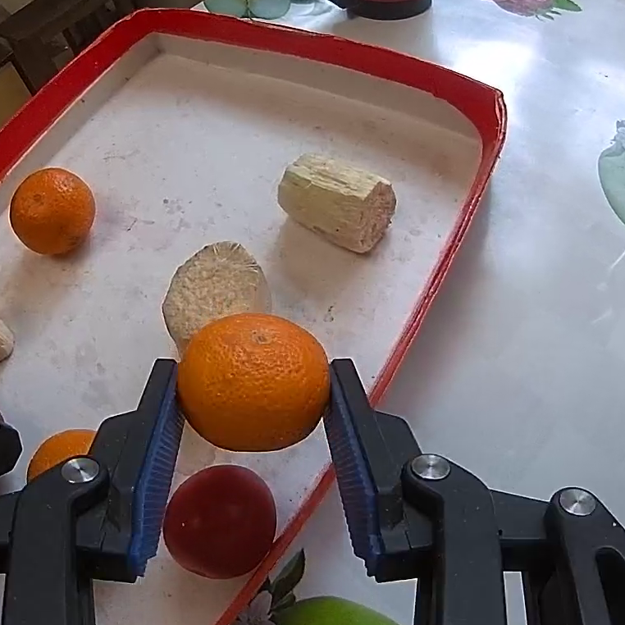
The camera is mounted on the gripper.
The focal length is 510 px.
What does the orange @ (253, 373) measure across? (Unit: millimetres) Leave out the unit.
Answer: 33
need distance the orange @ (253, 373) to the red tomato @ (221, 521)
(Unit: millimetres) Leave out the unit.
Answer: 42
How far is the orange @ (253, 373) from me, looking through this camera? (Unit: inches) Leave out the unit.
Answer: 4.1
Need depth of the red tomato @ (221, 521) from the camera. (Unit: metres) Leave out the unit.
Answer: 0.110
